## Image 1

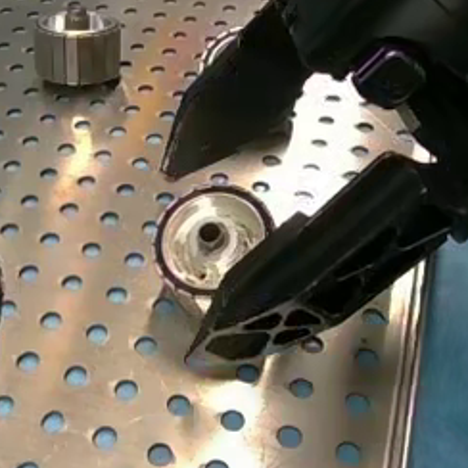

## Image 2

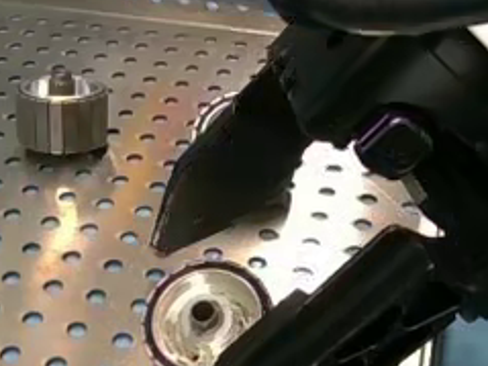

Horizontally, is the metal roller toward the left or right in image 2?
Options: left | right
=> left
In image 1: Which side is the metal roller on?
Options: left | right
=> left
